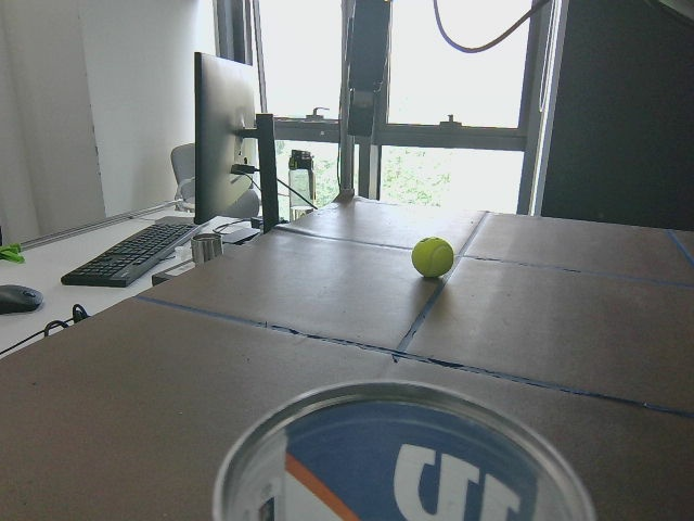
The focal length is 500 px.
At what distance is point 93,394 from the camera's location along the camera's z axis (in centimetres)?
50.0

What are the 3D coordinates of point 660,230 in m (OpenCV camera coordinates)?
(0.711, -0.075, 1.142)

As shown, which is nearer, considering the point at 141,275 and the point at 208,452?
the point at 208,452

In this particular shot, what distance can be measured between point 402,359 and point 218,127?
2.298ft

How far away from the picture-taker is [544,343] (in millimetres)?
616

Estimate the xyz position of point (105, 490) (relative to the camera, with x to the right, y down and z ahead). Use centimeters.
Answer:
(-18.3, 17.2, 38.2)

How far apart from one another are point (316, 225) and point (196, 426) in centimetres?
72.2

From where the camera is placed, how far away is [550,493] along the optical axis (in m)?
0.38

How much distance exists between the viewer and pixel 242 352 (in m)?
0.58

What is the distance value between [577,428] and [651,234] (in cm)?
81.1

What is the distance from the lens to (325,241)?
101.6 cm

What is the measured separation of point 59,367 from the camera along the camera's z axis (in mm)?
548

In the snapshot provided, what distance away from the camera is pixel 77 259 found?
3.893 ft

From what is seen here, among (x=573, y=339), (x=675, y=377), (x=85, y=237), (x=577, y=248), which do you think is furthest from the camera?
(x=85, y=237)

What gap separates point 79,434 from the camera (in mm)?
443

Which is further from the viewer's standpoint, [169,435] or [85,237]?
[85,237]

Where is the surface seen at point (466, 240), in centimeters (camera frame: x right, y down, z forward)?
(24.7, -4.8, 104.3)

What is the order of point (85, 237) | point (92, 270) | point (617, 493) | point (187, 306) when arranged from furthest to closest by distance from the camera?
point (85, 237) > point (92, 270) > point (187, 306) > point (617, 493)

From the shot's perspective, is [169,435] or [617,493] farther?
[169,435]

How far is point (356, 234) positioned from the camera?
106.3cm

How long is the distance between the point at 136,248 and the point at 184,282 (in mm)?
511

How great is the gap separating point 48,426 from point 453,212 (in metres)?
1.03

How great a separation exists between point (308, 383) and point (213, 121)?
2.241 ft
